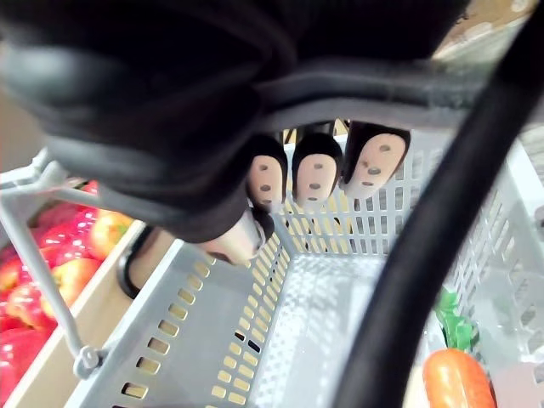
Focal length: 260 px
what is the distance from camera to the spot at pixel (x=182, y=316) minus the distance to the spot at pixel (x=301, y=101)
Answer:
14.9 centimetres
farther from camera: the spot at pixel (x=121, y=340) than the spot at pixel (x=285, y=235)?
Answer:
no
Of the spot at pixel (x=139, y=206) and the spot at pixel (x=198, y=325), is the latter farther from the camera?
Answer:
yes
